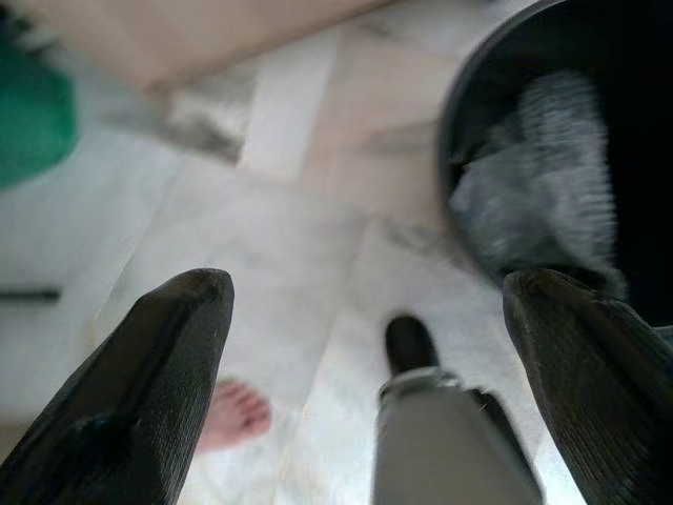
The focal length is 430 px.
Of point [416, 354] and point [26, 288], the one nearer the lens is point [416, 354].
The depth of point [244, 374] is 0.648 meters.
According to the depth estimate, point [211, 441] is 0.617 meters from the camera.
